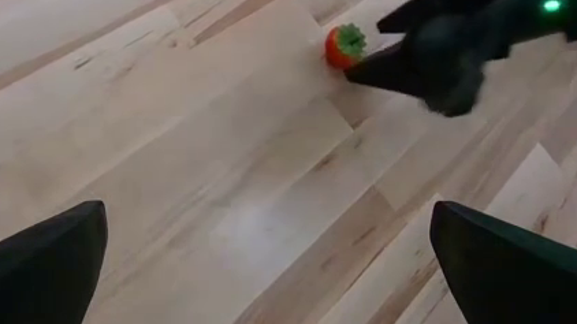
alignment move for the fruit seen at (345, 41)? Use cm. Format: JSON Positive means right and up.
Answer: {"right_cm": 8.3, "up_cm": 1.2}
Determine if the end effector, advanced 20 cm along its pointing direction, would still be short of the fruit seen at (345, 41). Format: JSON
Answer: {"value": true}
